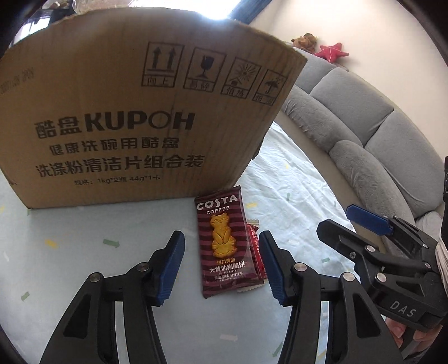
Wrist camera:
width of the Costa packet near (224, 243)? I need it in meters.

Approx. 0.041 m.

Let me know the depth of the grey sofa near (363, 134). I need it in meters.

Approx. 0.927 m.

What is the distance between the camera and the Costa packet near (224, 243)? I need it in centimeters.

Approx. 12.8 cm.

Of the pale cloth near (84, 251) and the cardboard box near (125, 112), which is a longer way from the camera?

The pale cloth.

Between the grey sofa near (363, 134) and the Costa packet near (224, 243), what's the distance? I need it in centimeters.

Approx. 142.1 cm.

